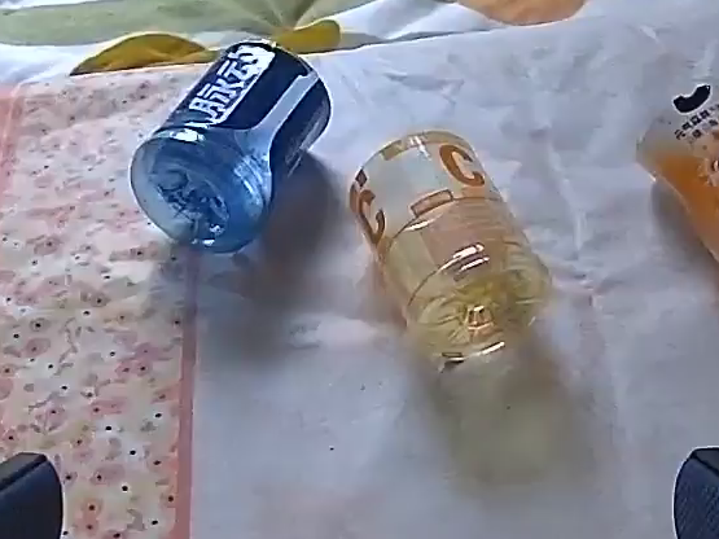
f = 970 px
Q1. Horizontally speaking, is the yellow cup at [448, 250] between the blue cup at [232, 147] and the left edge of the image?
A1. no

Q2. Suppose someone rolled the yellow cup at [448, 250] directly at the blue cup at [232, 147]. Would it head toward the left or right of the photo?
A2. left

